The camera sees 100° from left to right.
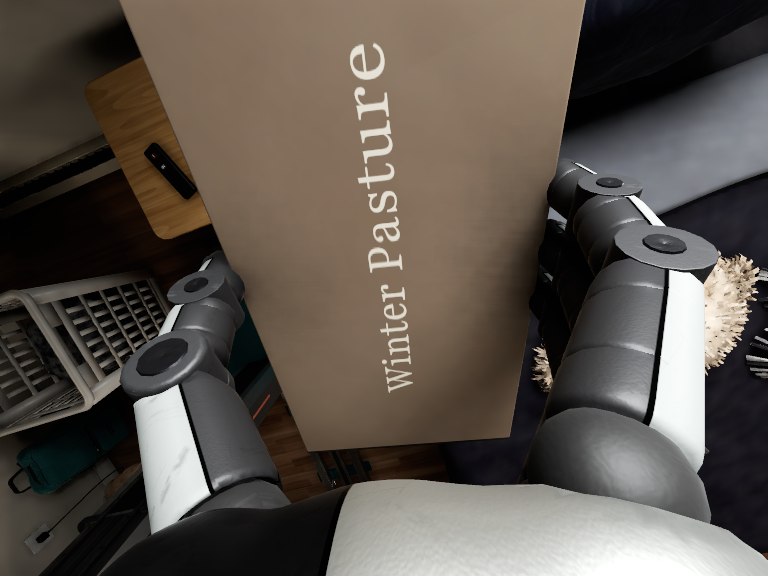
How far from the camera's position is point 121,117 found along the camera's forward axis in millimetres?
738

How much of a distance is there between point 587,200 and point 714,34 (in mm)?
689

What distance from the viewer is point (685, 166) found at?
68.3 centimetres

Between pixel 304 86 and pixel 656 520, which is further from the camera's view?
pixel 304 86

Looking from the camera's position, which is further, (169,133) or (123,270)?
(123,270)

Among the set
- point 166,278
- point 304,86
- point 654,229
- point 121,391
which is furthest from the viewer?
point 121,391

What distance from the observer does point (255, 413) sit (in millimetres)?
1032

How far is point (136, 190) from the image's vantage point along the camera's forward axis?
77.9 cm

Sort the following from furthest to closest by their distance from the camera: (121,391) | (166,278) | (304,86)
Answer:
(121,391) > (166,278) > (304,86)

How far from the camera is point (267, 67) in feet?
0.30

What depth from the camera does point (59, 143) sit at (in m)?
1.15

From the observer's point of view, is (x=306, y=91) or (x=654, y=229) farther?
(x=306, y=91)

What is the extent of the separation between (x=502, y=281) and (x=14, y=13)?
1071 millimetres

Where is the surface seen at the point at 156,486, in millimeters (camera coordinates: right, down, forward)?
(-43, 38, 62)

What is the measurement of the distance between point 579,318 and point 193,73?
0.12m

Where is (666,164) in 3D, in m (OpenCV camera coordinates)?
(0.595, -0.260, 0.684)

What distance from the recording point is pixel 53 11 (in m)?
0.66

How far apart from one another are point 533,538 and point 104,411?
2269mm

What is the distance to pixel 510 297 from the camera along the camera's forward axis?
0.13 metres

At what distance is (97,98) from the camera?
0.73 metres

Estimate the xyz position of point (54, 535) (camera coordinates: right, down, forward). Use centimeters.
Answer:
(-156.4, 117.5, 154.2)

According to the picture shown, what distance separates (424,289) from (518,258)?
3.8cm

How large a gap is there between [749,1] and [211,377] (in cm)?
72.9
